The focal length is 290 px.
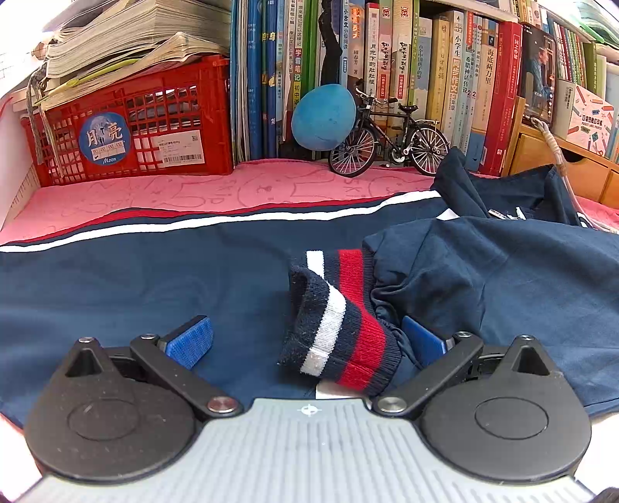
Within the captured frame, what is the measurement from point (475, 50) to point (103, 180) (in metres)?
0.527

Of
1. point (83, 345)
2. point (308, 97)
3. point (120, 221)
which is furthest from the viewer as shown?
point (308, 97)

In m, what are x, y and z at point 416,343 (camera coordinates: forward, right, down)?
(0.120, 0.049, 0.042)

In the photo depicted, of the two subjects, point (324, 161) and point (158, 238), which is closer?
point (158, 238)

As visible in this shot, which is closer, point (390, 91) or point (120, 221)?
point (120, 221)

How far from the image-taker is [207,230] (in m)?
0.206

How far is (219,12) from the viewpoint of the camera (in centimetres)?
26.2

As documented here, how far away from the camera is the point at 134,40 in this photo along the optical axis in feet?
0.594

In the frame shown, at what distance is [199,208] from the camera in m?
0.259

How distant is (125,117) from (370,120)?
302 mm

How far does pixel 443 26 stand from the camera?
0.839 feet

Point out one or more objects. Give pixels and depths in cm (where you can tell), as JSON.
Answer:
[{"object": "navy garment", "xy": [135, 294], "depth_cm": 16.1}, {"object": "blue ball", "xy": [323, 116], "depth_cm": 27.7}, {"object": "toy bicycle", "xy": [386, 140], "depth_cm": 31.5}, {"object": "striped cuff", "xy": [341, 332]}, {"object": "red crate", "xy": [135, 124], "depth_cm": 28.8}]

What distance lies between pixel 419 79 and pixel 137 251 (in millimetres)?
368

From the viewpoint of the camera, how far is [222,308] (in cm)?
14.9

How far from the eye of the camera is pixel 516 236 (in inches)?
6.58

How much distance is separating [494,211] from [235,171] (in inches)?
11.20

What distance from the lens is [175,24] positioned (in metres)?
0.199

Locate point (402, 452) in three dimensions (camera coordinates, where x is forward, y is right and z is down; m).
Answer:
(0.045, 0.019, 0.040)
